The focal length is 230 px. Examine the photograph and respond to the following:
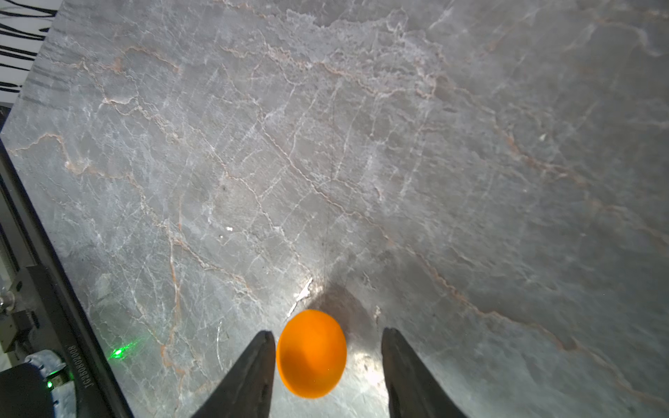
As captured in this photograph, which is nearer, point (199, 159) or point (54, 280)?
point (199, 159)

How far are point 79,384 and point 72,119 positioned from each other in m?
0.198

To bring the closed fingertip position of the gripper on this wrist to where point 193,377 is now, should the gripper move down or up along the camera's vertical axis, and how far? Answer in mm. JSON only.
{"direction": "down", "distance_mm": 51}

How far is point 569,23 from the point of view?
0.096m

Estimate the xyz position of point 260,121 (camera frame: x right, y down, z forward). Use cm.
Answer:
(-4.0, -4.9, 14.2)

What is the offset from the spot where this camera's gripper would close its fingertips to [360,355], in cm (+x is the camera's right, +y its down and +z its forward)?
(1.6, 1.8, 2.3)

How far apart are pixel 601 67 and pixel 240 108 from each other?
6.72 inches

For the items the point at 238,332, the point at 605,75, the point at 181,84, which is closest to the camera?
the point at 605,75

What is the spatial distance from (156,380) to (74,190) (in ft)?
0.532

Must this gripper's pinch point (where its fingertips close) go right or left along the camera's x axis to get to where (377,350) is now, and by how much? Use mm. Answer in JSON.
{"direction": "right", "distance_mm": 24}

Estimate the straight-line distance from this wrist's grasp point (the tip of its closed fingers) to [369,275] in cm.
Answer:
3.6

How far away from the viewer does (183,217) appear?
15.9 cm

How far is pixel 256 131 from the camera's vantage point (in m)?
0.142

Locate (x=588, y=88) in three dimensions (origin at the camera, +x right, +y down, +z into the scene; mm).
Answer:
(104, -44, 93)

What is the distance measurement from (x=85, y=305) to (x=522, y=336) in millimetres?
292

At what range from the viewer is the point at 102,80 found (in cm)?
19.1

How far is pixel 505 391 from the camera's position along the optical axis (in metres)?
0.099

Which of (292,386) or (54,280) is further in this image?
(54,280)

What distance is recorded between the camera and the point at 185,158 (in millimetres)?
160

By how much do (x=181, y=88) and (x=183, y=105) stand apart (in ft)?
0.037

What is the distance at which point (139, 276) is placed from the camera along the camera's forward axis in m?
0.170

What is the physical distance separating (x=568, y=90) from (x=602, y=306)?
0.264ft

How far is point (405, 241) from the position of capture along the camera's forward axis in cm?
11.3

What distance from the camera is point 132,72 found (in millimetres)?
179

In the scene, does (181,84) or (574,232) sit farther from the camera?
(181,84)

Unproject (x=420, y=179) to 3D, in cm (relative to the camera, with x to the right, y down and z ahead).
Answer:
(4.4, -1.3, 11.2)

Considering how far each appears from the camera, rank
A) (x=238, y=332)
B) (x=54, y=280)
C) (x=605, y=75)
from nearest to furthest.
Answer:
1. (x=605, y=75)
2. (x=238, y=332)
3. (x=54, y=280)
